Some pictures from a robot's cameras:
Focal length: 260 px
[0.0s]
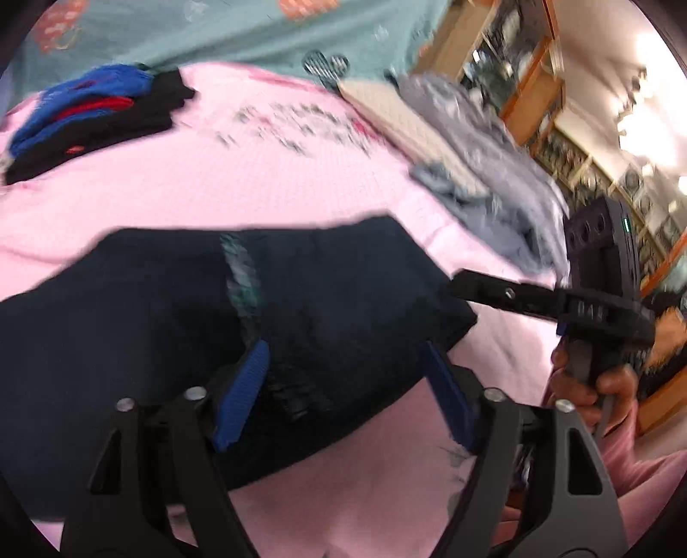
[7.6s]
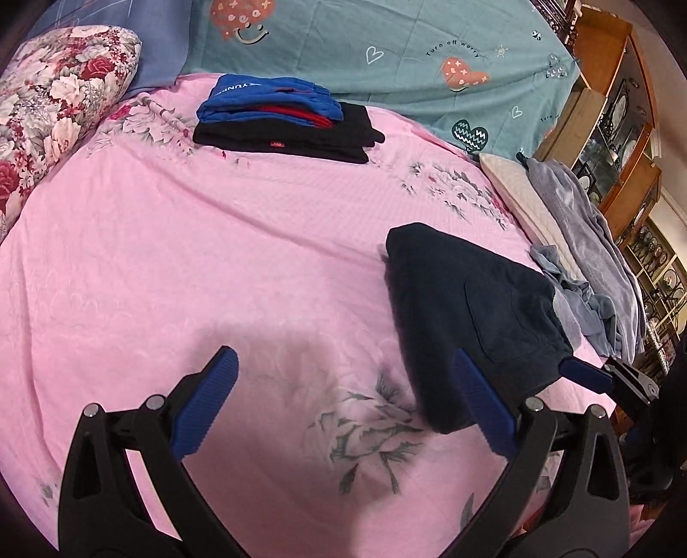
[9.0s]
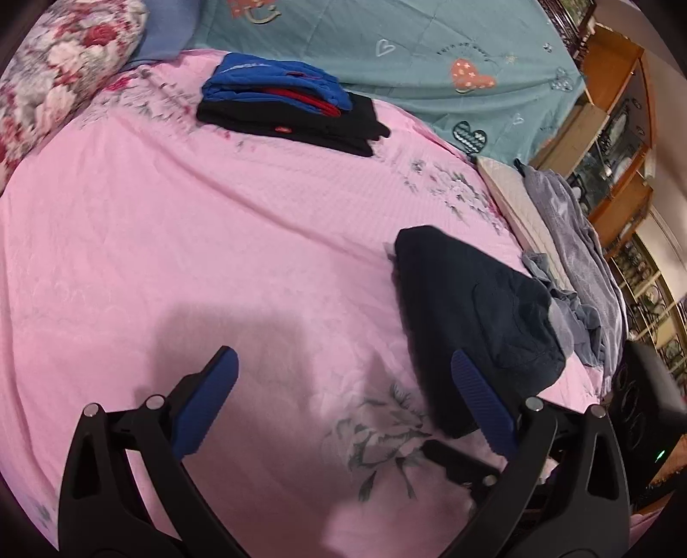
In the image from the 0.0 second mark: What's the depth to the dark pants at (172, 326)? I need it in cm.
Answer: 13.1 cm
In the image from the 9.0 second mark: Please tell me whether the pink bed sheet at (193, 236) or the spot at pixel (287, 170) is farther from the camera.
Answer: the spot at pixel (287, 170)
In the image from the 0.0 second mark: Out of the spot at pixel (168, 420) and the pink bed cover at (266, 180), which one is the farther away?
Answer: the pink bed cover at (266, 180)
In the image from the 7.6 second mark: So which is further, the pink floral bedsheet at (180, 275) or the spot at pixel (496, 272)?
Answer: the spot at pixel (496, 272)
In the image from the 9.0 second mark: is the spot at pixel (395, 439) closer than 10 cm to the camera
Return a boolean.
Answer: false
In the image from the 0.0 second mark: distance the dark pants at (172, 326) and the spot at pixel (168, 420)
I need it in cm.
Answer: 8.4 cm
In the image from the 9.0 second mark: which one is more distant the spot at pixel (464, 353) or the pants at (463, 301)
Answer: the pants at (463, 301)
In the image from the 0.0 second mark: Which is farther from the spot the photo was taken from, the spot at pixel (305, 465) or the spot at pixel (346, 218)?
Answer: the spot at pixel (346, 218)
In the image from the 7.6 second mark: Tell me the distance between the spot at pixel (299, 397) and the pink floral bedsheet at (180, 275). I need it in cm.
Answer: 13.2 cm
